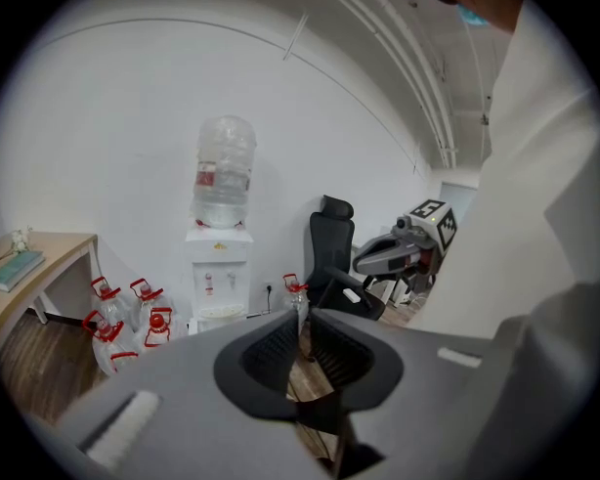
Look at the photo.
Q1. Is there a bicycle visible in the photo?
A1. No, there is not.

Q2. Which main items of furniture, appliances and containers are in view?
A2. A water dispenser, an office chair, a wooden table and plastic bottles.

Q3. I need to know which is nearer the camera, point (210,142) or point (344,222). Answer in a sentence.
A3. Point (210,142) sits closer.

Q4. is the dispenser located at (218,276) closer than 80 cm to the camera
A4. yes

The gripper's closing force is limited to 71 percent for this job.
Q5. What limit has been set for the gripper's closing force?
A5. 71 percent.

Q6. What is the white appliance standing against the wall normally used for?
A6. Dispensing drinking water.

